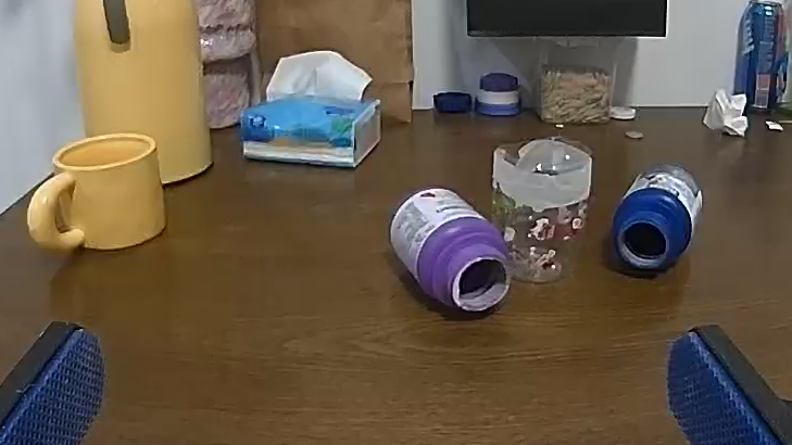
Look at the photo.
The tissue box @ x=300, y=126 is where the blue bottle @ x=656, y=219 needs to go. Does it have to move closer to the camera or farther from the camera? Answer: farther
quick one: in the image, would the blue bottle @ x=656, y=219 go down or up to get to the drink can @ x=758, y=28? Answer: up
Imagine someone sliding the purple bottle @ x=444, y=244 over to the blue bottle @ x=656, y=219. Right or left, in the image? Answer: right
